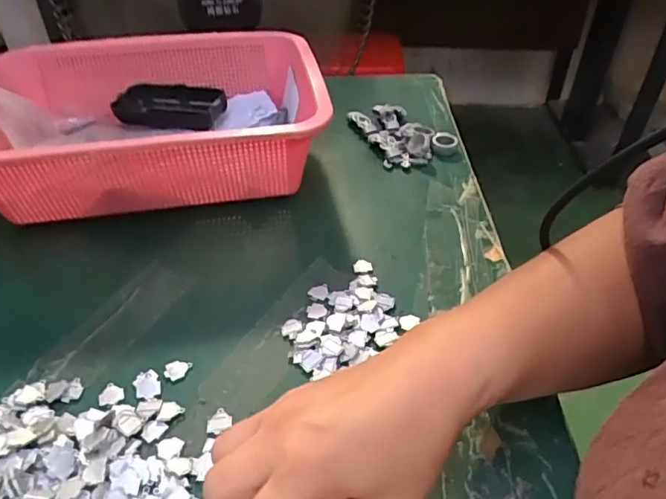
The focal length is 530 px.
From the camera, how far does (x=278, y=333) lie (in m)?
0.355

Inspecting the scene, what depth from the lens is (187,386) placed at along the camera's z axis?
0.325m

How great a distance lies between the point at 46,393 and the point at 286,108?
0.346 metres

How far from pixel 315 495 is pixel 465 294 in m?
0.222

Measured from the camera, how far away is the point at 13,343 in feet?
1.163

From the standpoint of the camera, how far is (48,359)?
1.122ft

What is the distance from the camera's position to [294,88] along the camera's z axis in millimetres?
514

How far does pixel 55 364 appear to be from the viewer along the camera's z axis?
340mm

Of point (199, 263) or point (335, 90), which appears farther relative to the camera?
point (335, 90)

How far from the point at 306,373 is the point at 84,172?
9.07 inches

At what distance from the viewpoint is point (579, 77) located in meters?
2.227

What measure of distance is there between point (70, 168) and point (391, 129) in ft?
1.011

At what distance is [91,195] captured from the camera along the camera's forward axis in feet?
1.410

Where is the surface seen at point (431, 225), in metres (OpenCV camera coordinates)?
(0.082, -0.019, 0.446)

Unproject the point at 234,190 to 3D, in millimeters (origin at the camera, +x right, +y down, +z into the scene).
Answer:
(-82, -49, 456)

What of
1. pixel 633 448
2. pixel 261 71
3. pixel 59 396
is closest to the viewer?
pixel 633 448

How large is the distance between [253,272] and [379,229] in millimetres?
112

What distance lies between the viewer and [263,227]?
447mm

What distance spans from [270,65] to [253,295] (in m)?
0.285

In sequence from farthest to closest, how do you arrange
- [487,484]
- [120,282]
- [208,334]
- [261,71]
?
[261,71] → [120,282] → [208,334] → [487,484]

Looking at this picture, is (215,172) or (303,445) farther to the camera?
(215,172)

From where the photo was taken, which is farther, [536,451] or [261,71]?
[261,71]

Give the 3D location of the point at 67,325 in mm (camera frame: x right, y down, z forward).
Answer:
(-180, 52, 366)
